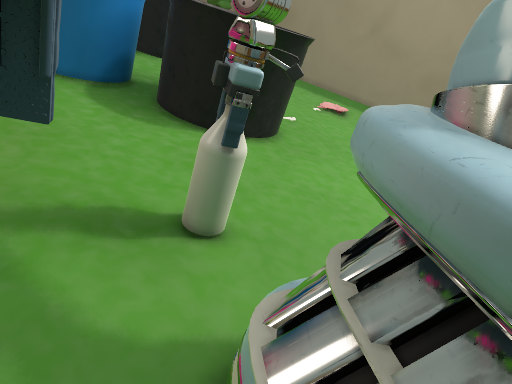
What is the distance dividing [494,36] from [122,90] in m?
1.392

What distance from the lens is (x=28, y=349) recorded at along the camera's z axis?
0.424 meters

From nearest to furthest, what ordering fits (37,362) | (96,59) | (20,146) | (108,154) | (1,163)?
(37,362)
(1,163)
(20,146)
(108,154)
(96,59)

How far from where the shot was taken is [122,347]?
0.461 m

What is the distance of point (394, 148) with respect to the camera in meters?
0.268

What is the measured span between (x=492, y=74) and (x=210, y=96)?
1056mm

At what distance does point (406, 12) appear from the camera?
9.281 feet

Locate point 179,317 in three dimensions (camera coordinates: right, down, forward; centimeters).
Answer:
(-11.1, 18.2, 52.9)

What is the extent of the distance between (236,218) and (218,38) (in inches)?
25.99

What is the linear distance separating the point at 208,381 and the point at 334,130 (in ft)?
5.349

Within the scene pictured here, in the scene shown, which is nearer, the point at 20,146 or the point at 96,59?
the point at 20,146

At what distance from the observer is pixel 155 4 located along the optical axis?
2147 mm

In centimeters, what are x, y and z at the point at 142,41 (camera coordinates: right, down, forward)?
(-69.9, -92.6, 225.1)

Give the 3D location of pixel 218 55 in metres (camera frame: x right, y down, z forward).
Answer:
(-0.123, -0.447, 1.198)

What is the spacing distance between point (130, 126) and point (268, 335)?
963 mm

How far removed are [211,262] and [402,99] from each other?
110.40 inches

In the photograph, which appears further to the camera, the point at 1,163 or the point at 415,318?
the point at 1,163

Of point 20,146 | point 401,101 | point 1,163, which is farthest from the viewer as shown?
point 401,101

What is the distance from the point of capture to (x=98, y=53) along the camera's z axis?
1385 mm

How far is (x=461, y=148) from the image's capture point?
0.794ft

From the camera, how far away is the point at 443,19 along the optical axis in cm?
272.3

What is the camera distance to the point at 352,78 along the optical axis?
3.147 meters

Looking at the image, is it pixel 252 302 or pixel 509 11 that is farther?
pixel 252 302
